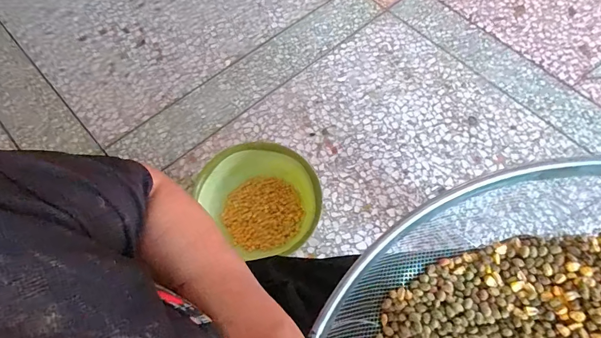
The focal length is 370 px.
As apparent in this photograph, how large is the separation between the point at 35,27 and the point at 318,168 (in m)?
0.914

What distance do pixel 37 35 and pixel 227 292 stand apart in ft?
3.692

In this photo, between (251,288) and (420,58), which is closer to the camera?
(251,288)

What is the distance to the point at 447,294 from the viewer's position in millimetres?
363

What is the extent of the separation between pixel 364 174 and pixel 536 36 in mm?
696

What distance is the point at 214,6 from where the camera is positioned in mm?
1121

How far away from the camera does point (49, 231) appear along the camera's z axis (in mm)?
205

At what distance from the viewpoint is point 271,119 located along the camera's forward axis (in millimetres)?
958

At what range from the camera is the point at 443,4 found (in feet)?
3.746

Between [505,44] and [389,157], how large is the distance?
1.722 ft

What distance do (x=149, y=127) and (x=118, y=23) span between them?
1.282ft

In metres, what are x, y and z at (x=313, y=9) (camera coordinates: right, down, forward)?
(0.040, -0.486, 1.132)

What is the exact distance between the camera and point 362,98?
995mm

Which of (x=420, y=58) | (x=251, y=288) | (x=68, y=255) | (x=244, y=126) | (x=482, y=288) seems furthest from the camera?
(x=420, y=58)

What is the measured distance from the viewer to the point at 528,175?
0.328 meters

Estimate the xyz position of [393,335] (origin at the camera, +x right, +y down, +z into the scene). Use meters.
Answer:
(0.092, 0.165, 0.369)

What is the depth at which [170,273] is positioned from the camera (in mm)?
316

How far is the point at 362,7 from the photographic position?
3.721 ft

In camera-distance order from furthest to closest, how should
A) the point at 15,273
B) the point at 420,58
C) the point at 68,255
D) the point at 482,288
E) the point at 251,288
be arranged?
the point at 420,58, the point at 482,288, the point at 251,288, the point at 68,255, the point at 15,273

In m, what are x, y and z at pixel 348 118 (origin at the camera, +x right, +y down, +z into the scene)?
(0.124, -0.131, 0.967)

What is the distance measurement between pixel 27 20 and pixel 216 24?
0.541m

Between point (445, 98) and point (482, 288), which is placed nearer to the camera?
point (482, 288)

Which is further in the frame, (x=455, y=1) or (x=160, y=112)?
(x=455, y=1)
